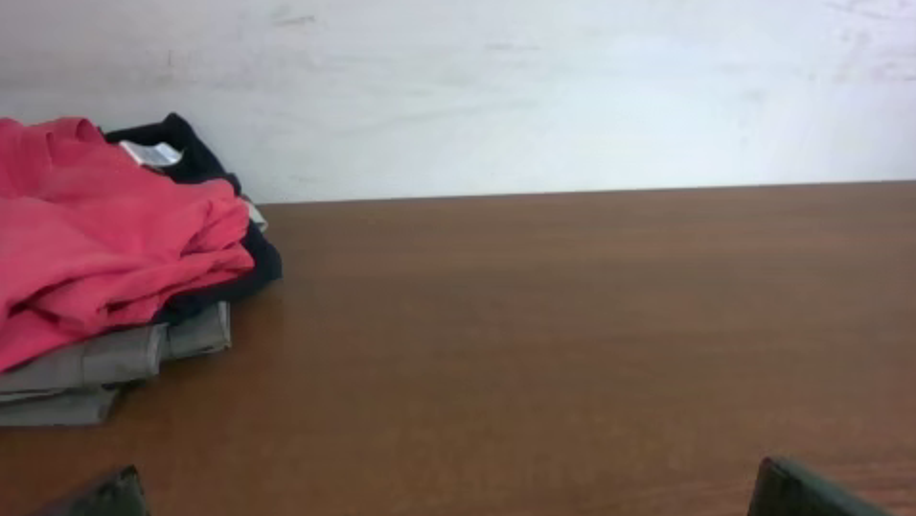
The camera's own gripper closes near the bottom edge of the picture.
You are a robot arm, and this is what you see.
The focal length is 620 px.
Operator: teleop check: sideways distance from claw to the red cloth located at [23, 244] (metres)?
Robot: Left 0.244 metres
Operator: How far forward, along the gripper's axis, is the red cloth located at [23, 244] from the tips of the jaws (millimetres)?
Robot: 250 millimetres
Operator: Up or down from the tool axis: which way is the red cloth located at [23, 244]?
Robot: Down
